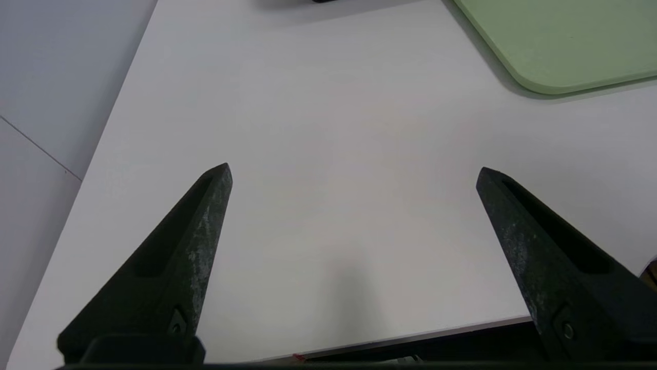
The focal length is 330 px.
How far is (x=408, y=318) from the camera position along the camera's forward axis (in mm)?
201

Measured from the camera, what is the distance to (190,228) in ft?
0.29

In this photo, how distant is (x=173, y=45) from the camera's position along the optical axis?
17.78 inches

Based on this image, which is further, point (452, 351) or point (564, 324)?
point (452, 351)

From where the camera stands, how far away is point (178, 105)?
0.37m

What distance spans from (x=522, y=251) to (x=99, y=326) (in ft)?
0.35

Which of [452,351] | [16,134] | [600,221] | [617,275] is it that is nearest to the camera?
[617,275]

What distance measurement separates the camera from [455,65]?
336mm

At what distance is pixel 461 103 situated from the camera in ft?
0.99

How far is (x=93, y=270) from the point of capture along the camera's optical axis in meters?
0.26

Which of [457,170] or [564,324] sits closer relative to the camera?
[564,324]

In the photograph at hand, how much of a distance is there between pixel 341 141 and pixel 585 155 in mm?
192

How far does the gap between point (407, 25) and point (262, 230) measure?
0.30m

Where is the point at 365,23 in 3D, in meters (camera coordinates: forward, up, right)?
(0.412, 0.205, 0.047)

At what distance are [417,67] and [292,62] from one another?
0.463 feet

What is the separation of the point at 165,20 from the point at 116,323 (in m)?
0.56

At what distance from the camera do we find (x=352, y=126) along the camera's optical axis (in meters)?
0.31

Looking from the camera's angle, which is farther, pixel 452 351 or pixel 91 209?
pixel 91 209

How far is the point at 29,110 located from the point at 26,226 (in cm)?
10.4

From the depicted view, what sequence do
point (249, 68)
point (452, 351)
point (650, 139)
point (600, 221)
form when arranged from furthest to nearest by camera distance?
point (249, 68) → point (650, 139) → point (600, 221) → point (452, 351)

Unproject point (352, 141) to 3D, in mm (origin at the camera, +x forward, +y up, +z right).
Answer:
(295, 41, 22)

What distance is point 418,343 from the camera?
0.635 ft

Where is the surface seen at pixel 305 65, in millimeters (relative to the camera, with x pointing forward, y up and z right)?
(376, 139, -25)
